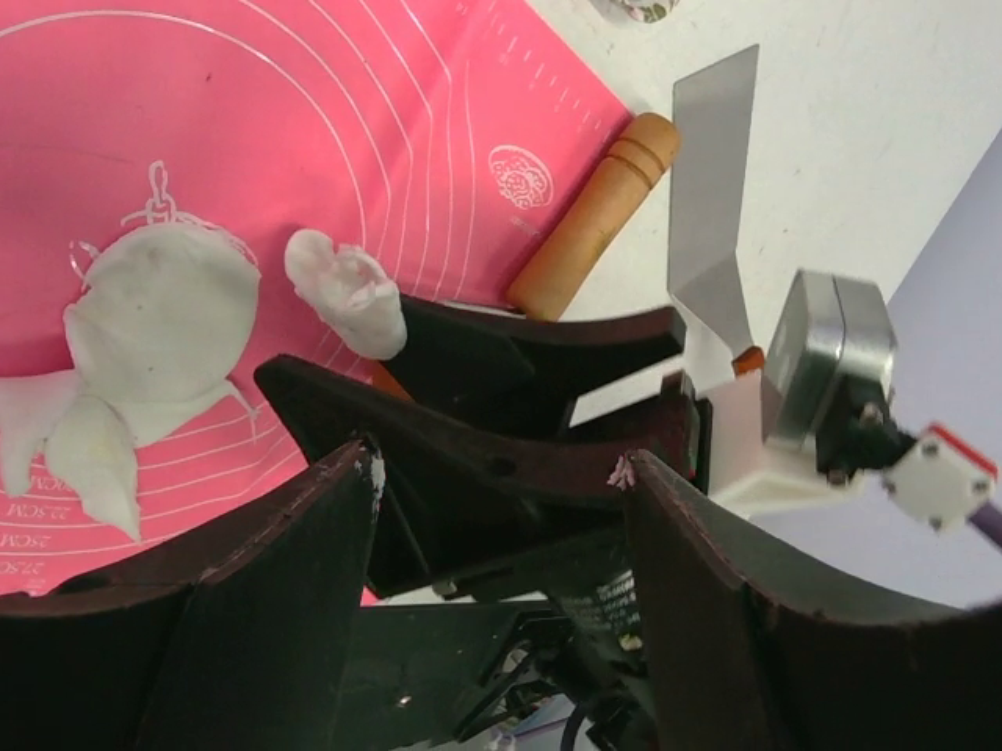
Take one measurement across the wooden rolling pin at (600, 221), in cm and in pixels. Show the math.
Physical span ≈ 2.6 cm
Edge pixels: (573, 202), (618, 234)
Apparent span = √((618 − 573)² + (234 − 202)²) = 55 px
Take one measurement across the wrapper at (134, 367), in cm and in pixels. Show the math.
Physical span ≈ 10.0 cm
Edge pixels: (49, 470), (239, 241)
Apparent span = √((239 − 49)² + (470 − 241)²) = 298 px
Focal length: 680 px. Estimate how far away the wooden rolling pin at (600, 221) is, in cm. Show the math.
Depth = focal length × physical span ÷ apparent span = 680 × 2.6 ÷ 55 = 32.1 cm
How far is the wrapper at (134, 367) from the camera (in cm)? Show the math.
Depth = focal length × physical span ÷ apparent span = 680 × 10.0 ÷ 298 = 22.8 cm
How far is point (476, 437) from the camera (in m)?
0.190
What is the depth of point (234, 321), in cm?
24.8
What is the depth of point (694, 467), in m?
0.194
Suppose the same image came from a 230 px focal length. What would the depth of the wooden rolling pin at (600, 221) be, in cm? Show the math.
Depth = focal length × physical span ÷ apparent span = 230 × 2.6 ÷ 55 = 10.9 cm
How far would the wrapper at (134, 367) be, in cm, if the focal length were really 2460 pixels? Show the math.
Depth = focal length × physical span ÷ apparent span = 2460 × 10.0 ÷ 298 = 82.6 cm
